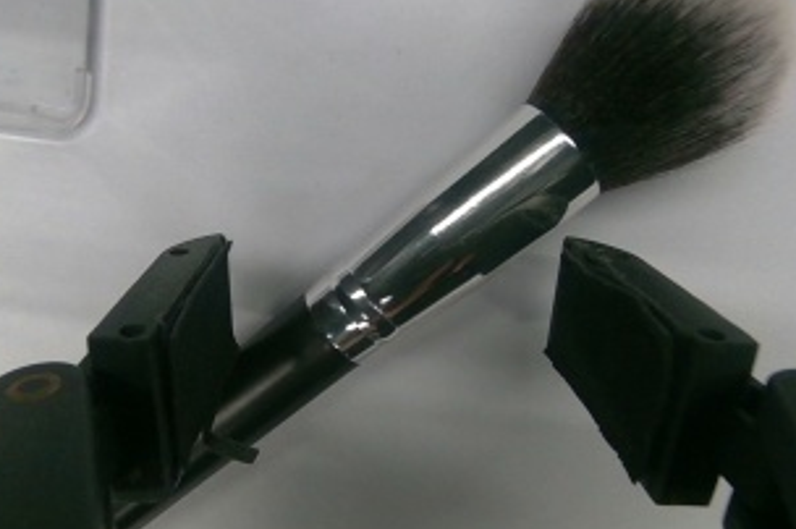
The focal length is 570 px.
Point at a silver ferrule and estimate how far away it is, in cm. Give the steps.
Location: (522, 184)
Edge pixels: (336, 345), (569, 142)
Span in pixels = √((569 − 336)² + (345 − 142)²) = 309 px
Actual span ≈ 5.1 cm
Distance from the camera = focal length × actual span / span in pixels = 570 × 5.1 / 309 = 9.4 cm
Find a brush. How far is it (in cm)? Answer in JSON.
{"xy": [658, 82], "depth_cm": 8.4}
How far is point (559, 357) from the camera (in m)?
0.096
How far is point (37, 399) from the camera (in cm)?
6.4
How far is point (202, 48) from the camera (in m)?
0.111
